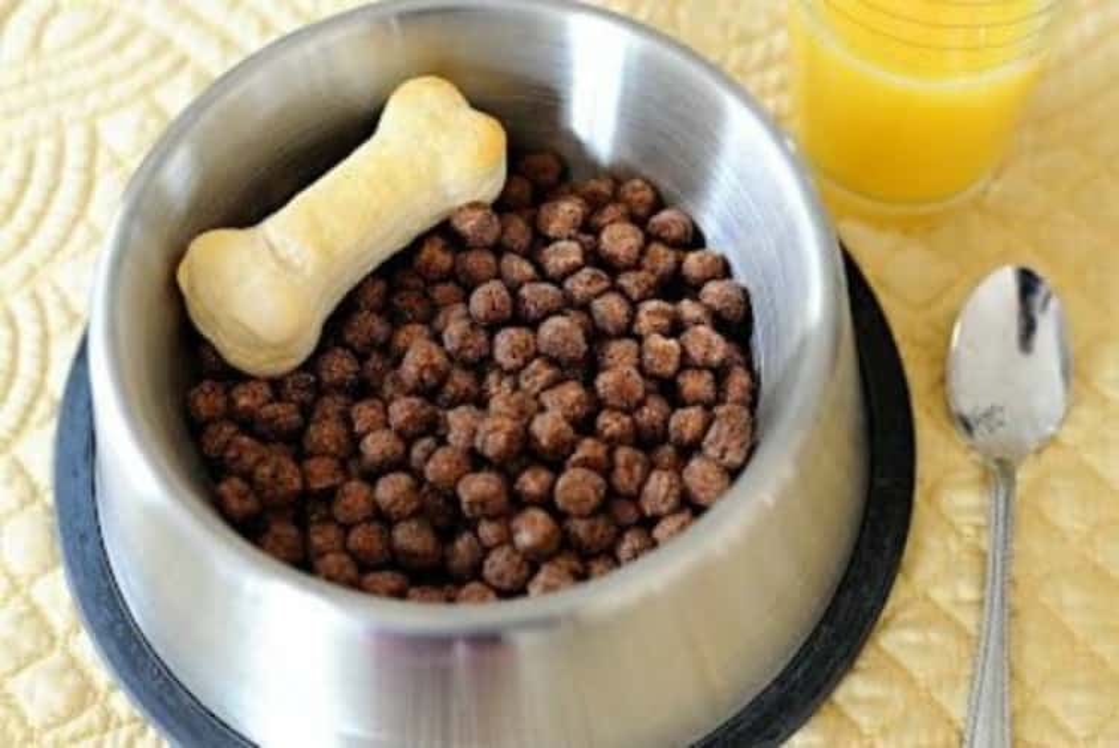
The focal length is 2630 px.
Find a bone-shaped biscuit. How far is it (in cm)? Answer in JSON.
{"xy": [339, 229], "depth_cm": 62.8}
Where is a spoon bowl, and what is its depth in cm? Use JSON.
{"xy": [1009, 366], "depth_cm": 66.5}
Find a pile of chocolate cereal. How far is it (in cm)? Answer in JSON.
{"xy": [496, 403], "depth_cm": 61.5}
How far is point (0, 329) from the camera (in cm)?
68.4
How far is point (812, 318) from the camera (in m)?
0.600
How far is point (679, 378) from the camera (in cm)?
62.7
